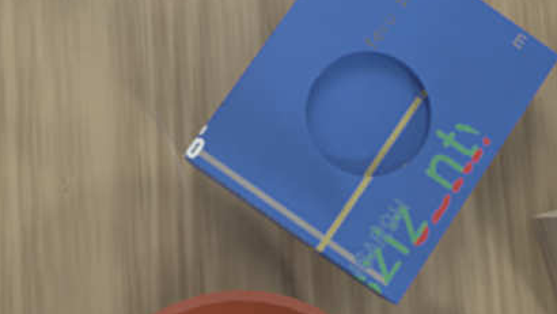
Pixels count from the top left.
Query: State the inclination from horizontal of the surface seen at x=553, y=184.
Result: 0 degrees.
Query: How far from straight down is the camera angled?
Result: 7 degrees.
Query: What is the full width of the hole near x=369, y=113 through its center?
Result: 0.041 m.
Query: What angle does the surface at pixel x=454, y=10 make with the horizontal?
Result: 0 degrees.
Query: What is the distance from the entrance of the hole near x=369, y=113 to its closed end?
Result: 0.006 m.
